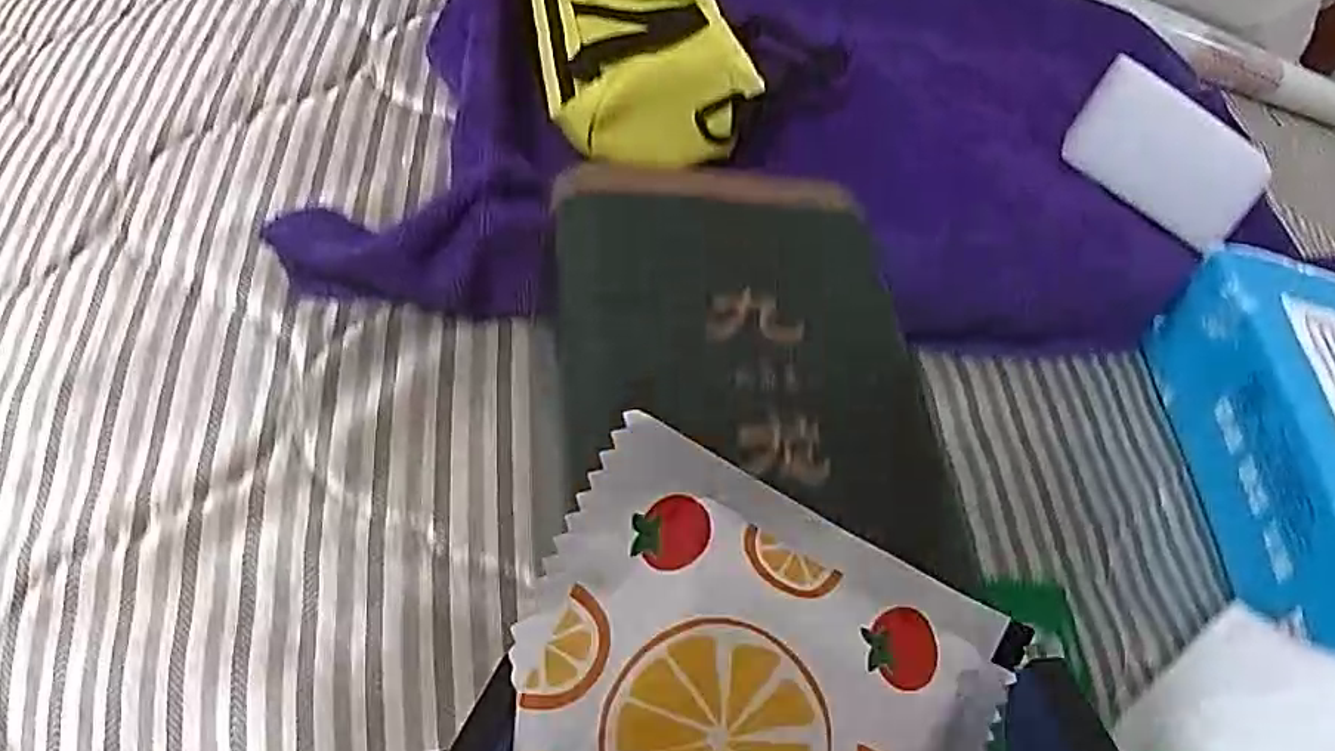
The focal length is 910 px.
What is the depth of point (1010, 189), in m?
0.34
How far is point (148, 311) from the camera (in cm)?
21.0
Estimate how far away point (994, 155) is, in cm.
35.4
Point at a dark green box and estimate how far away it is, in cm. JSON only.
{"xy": [738, 362], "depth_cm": 18.0}
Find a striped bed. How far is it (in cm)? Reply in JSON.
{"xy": [58, 538], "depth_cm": 17.0}
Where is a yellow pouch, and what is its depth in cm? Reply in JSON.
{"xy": [637, 74], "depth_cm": 26.2}
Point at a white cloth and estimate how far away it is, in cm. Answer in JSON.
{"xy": [1266, 747], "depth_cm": 20.9}
